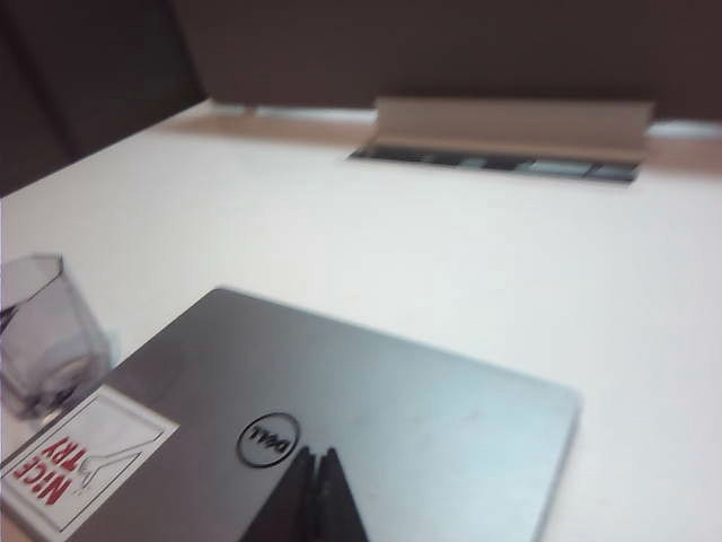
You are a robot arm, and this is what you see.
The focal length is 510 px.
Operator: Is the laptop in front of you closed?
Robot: Yes, it's closed.
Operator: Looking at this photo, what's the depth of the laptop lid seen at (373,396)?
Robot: 338 mm
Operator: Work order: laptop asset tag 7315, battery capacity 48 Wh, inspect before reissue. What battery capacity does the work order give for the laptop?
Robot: The work order gives a battery capacity of 48 Wh.
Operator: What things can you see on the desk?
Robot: A closed laptop with a sticker, a clear container, and a dark strip along the back.
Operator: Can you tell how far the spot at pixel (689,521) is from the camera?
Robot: 261 mm
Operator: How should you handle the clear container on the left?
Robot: Grip its sides gently and keep it upright.
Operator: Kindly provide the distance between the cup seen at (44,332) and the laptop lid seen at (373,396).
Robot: 241 mm
